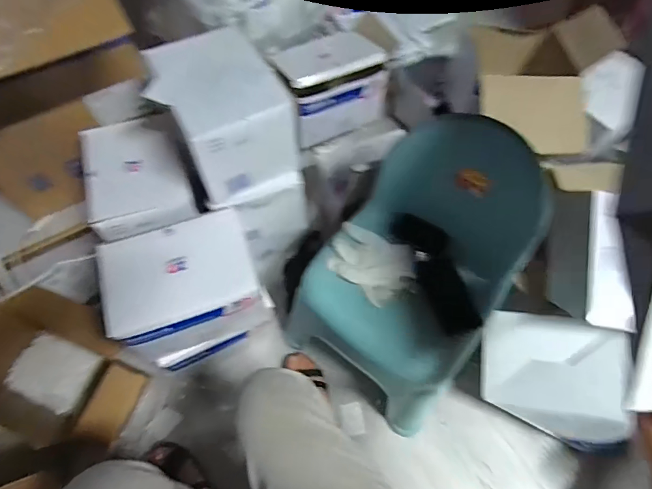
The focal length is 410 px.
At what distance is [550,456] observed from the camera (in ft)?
2.85

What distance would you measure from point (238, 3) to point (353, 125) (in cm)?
41.6

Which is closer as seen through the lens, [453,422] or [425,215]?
[425,215]

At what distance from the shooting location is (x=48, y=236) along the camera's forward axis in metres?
1.02

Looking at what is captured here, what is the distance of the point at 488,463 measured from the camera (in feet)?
2.93

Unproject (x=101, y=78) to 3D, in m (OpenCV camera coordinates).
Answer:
(-0.502, -0.371, 0.917)

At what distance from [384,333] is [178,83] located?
565 mm

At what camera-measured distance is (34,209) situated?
1001 mm

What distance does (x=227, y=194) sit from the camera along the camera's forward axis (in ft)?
2.56

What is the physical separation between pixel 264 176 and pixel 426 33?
32.70 inches

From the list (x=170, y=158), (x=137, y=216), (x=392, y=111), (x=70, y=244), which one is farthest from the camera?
(x=392, y=111)

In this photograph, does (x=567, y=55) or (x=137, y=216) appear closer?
(x=137, y=216)

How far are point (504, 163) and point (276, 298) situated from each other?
61.7cm

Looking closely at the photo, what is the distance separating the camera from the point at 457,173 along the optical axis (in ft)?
2.42

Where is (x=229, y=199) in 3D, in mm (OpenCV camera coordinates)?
(-186, -88, 793)

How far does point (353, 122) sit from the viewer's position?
1152 mm

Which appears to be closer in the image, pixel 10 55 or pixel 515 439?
pixel 10 55

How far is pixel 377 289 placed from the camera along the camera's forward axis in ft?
2.50

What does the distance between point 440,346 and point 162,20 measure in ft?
3.81

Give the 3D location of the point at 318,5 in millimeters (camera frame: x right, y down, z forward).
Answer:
(-21, -685, 1177)

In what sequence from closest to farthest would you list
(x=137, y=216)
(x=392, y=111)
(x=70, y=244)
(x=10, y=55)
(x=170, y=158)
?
1. (x=10, y=55)
2. (x=137, y=216)
3. (x=170, y=158)
4. (x=70, y=244)
5. (x=392, y=111)

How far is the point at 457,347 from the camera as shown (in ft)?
2.38

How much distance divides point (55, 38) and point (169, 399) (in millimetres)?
746
